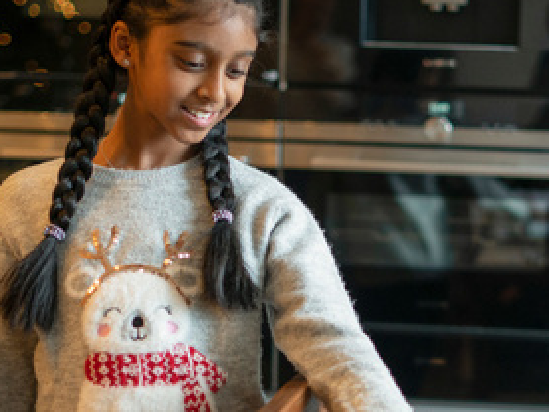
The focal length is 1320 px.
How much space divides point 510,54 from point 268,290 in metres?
1.26

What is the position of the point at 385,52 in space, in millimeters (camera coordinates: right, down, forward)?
(215, -297, 2566)

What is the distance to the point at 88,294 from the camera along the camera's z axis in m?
1.37

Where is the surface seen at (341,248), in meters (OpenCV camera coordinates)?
(0.13, 0.08, 2.61)

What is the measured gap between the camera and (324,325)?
1319 mm

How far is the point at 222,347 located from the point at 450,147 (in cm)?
125

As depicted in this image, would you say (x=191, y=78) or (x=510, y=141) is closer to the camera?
(x=191, y=78)

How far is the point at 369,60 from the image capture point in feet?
8.42

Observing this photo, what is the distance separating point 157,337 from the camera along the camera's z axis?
1354mm

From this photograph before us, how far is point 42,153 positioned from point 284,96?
1.61 ft

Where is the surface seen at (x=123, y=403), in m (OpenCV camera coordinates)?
(-0.15, 0.20, 1.34)

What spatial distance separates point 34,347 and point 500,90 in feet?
4.37

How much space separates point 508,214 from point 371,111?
33 centimetres

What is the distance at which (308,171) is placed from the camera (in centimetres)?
260

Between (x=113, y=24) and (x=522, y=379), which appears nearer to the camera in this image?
(x=113, y=24)

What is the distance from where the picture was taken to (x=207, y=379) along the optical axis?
137 centimetres

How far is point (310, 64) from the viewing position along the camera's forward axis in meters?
2.58

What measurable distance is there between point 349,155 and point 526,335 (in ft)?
1.62

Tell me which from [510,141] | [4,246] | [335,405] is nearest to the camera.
[335,405]

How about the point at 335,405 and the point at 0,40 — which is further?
the point at 0,40

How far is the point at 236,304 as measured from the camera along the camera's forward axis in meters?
1.38

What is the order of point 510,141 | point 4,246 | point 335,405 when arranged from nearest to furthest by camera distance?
point 335,405, point 4,246, point 510,141

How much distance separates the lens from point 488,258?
256 cm
